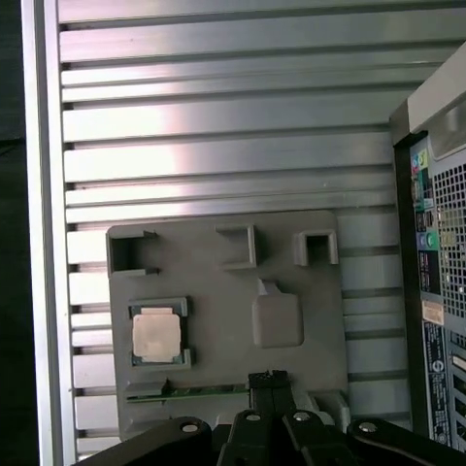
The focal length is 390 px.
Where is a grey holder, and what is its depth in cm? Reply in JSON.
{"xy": [230, 282], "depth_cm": 36.4}
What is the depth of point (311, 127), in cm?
37.4
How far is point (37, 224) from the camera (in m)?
0.37
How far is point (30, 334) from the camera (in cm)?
120.8
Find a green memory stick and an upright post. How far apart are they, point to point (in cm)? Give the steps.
Green memory stick: pixel (191, 390), depth ≈ 35.1 cm
Upright post: pixel (276, 315), depth ≈ 22.3 cm
Offset across the image ≈ 11.7 cm
Depth offset = 35.1 - 22.3 = 12.8 cm
Total distance = √(offset across the image² + depth offset²) = √(11.7² + 12.8²) = 17.3 cm
